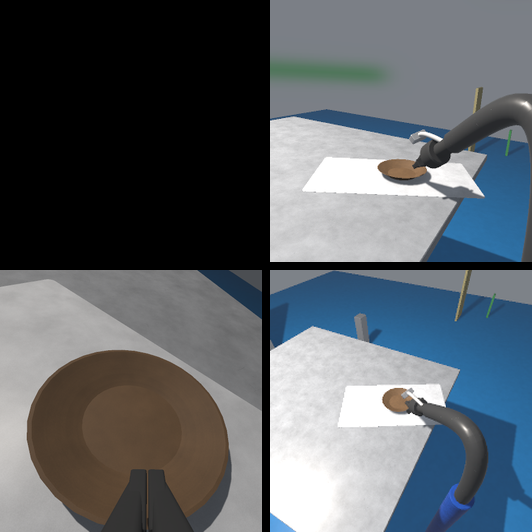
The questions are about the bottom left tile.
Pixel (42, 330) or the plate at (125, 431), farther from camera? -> Pixel (42, 330), I'd say.
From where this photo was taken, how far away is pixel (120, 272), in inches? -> Pixel (120, 272) sits about 16.7 in away.
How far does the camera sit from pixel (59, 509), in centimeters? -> Pixel (59, 509) sits about 12.9 cm away.
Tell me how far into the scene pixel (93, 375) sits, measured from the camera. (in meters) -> Maybe 0.193 m.
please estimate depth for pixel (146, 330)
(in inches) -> Roughly 11.4 in from the viewpoint.
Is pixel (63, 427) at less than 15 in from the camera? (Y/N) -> Y.
